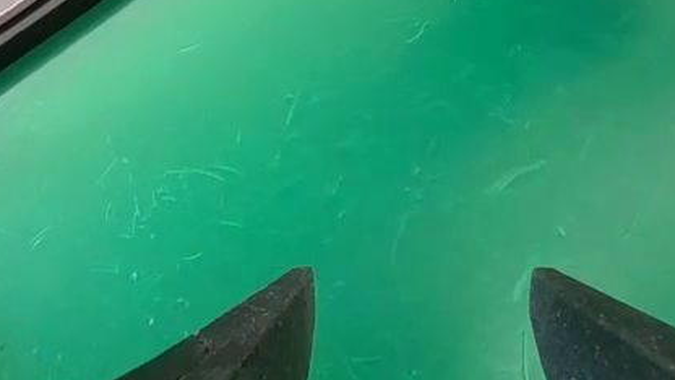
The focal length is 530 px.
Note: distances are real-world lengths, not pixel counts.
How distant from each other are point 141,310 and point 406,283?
15.1 cm

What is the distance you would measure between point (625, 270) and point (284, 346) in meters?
0.263

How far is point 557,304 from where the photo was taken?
88 millimetres

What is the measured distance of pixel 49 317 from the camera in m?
0.311

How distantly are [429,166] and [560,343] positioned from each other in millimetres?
227

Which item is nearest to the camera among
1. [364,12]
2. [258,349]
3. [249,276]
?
[258,349]

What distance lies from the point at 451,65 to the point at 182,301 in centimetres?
21.5

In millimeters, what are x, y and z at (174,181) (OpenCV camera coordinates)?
(-98, -5, 326)

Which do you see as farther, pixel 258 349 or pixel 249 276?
pixel 249 276

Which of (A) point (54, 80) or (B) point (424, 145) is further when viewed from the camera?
(A) point (54, 80)

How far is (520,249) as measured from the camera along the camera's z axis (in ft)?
0.960

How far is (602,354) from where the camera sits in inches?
2.93

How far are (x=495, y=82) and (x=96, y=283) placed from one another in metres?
0.267

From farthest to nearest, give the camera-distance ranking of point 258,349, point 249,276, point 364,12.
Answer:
point 364,12 → point 249,276 → point 258,349

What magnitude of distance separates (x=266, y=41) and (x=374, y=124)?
0.091 m

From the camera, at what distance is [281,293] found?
0.305ft

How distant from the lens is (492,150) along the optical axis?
0.310 meters

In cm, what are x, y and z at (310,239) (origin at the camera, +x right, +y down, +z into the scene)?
(-1.5, 2.9, 30.7)

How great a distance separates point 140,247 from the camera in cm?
31.7

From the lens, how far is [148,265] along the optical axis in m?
0.314

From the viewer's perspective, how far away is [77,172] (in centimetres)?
33.4

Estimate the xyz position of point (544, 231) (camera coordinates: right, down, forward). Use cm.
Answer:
(11.9, 2.4, 29.4)

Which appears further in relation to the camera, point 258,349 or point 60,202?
point 60,202
